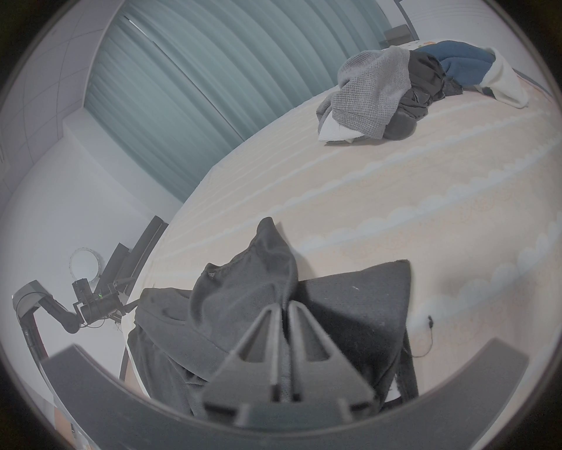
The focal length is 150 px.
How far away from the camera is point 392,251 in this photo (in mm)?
97

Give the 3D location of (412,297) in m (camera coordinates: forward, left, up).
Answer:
(0.070, -0.082, -0.045)

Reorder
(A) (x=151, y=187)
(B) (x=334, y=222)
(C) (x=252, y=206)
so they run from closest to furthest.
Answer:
(B) (x=334, y=222), (C) (x=252, y=206), (A) (x=151, y=187)

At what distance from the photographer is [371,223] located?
0.394 ft

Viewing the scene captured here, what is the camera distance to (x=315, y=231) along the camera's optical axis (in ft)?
0.50

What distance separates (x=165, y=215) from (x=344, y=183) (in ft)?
8.58

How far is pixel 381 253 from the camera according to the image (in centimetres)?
10.1

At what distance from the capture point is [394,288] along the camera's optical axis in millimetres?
71

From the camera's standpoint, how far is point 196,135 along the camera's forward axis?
1.39 metres

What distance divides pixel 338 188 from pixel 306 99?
1369mm

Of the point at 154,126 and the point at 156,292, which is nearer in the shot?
the point at 156,292

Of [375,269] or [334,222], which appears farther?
[334,222]

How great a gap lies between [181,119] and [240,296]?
6.287 feet

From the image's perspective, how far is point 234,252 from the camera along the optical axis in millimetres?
215

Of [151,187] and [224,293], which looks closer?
[224,293]

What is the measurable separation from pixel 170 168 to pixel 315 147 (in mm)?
2248

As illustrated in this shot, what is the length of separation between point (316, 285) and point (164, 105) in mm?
2078

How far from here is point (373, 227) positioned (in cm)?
11.7

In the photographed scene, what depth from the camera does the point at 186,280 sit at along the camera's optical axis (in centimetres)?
26.2

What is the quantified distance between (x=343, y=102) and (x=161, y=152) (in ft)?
7.53

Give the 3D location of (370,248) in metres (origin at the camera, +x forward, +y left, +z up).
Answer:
(0.109, -0.071, -0.018)

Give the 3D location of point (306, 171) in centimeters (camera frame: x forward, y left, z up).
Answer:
(23.6, -4.2, 8.7)

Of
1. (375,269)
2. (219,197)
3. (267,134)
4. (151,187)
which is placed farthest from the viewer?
(151,187)
